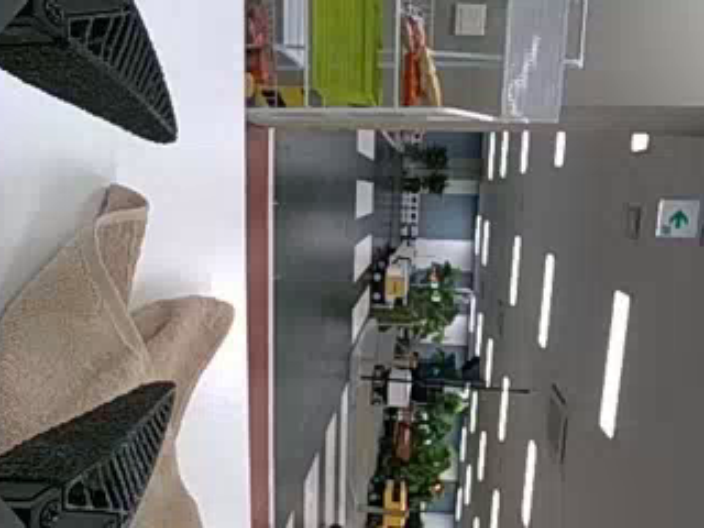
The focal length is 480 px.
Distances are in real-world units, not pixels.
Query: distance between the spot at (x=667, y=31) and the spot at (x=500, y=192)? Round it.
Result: distance from the spot at (x=667, y=31) to the spot at (x=500, y=192) is roughly 6.6m
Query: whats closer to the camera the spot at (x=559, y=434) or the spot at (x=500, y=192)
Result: Comparing the spot at (x=559, y=434) with the spot at (x=500, y=192), the nearer to the camera is the spot at (x=559, y=434).
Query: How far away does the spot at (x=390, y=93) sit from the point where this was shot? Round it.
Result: The distance from the camera to the spot at (x=390, y=93) is 1.5m.
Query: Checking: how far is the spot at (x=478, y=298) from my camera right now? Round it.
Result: The z-distance from the camera to the spot at (x=478, y=298) is 8.6m.
